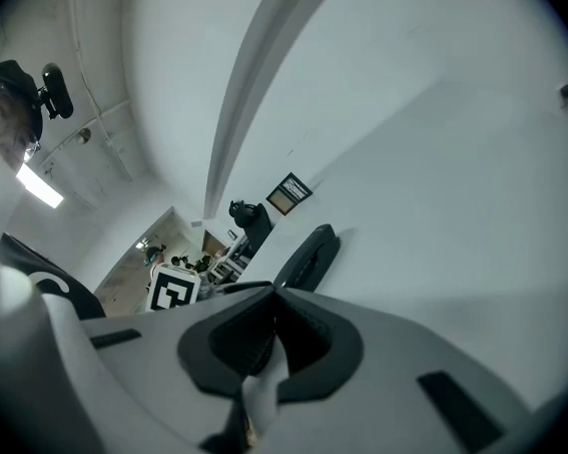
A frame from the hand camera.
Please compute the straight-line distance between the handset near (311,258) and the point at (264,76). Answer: 90.1 cm
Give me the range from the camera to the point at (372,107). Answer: 48.6 cm
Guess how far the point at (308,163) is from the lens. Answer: 89.2 cm
